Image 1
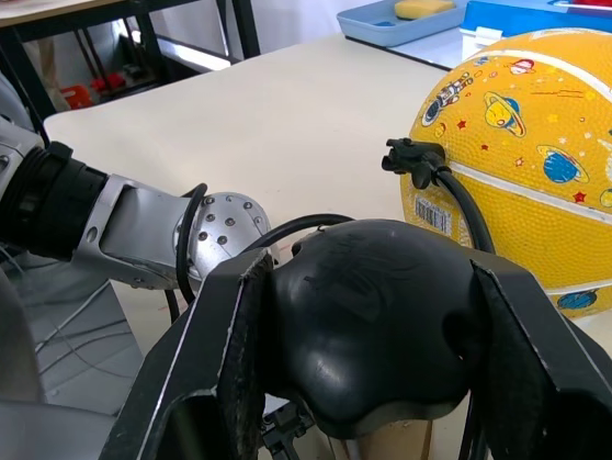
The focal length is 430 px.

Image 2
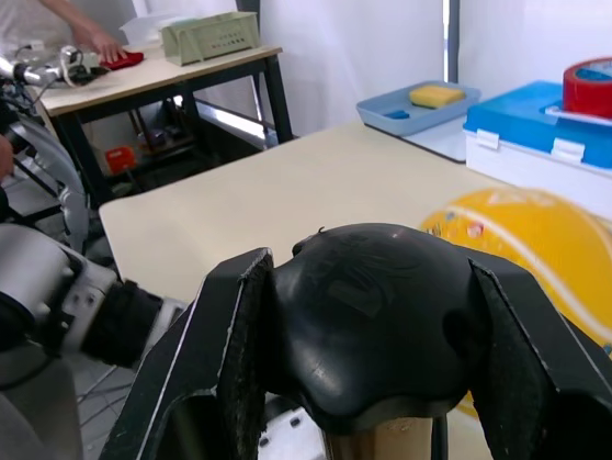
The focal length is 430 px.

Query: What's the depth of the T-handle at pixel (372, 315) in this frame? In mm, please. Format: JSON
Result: {"estimate_mm": 70}
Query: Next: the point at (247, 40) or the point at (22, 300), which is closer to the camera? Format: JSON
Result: {"estimate": "point at (22, 300)"}
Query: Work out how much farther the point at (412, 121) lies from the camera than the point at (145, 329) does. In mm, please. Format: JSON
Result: {"estimate_mm": 485}
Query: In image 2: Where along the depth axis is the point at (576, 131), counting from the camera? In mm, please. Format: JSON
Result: {"estimate_mm": 513}
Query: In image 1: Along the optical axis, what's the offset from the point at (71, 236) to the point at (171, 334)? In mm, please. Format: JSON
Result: {"estimate_mm": -172}
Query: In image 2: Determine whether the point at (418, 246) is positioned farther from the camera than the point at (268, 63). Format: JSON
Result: {"estimate": false}
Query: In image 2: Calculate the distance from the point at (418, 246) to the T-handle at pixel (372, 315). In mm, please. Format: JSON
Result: {"estimate_mm": 19}
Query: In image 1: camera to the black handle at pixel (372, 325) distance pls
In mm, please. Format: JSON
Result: {"estimate_mm": 70}
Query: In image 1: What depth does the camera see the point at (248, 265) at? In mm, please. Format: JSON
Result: {"estimate_mm": 83}
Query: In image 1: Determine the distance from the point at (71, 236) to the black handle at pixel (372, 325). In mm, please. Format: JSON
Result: {"estimate_mm": 219}
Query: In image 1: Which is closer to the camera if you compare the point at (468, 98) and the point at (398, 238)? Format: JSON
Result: {"estimate": "point at (398, 238)"}
